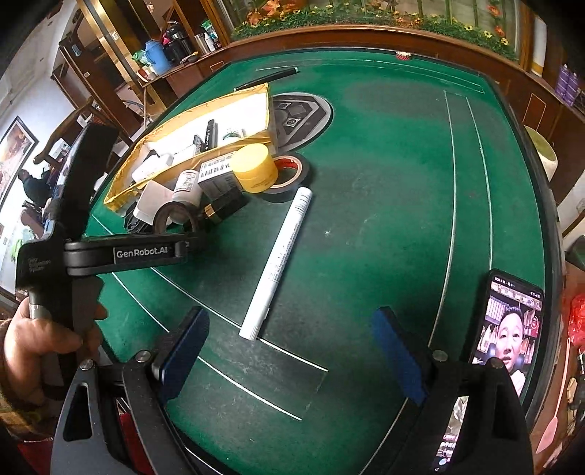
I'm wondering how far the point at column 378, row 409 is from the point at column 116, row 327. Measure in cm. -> 29.8 cm or so.
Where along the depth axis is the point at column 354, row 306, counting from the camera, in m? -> About 0.161 m.
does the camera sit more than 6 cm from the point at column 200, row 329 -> yes
